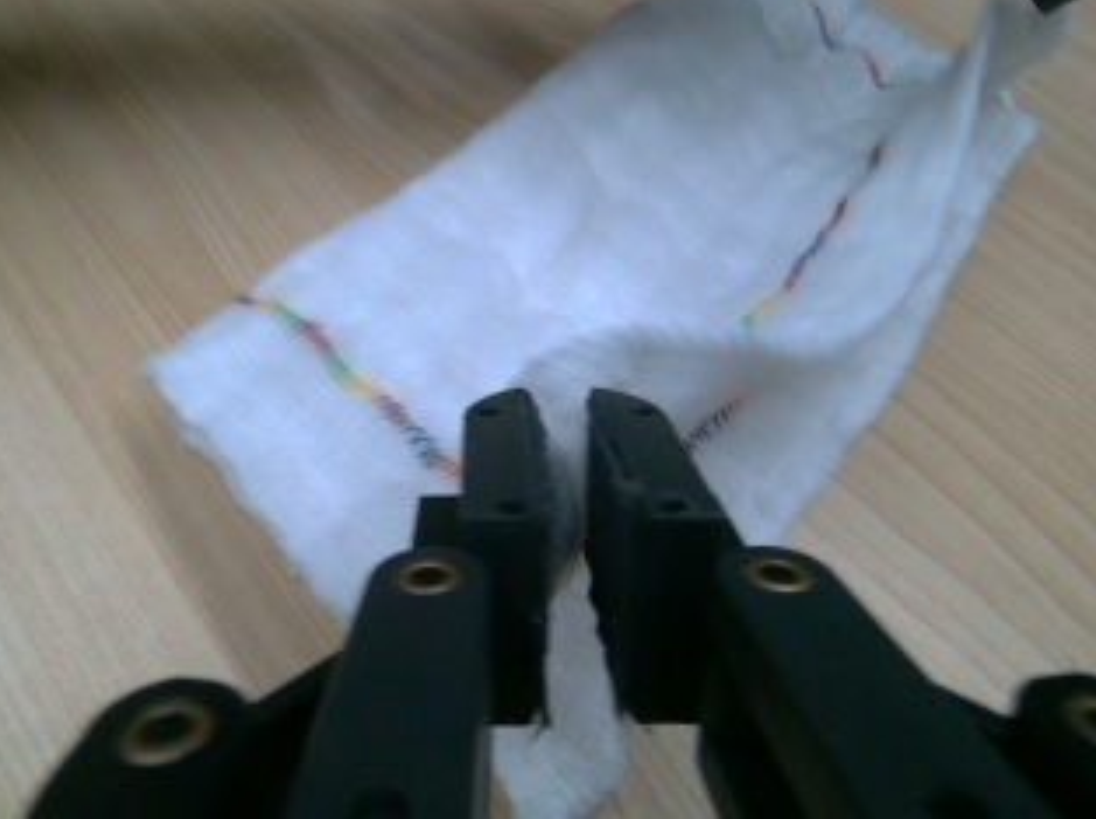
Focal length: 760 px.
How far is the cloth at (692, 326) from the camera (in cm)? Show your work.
Real size ≈ 13.3 cm
Edges: (524, 98), (815, 492)
Size in the image = √((815 − 524)² + (492 − 98)²) = 490 px
Depth = focal length × real size / size in the image = 760 × 13.3 / 490 = 20.6 cm
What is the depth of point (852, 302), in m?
0.20
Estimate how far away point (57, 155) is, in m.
0.21
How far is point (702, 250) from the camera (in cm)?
20.3
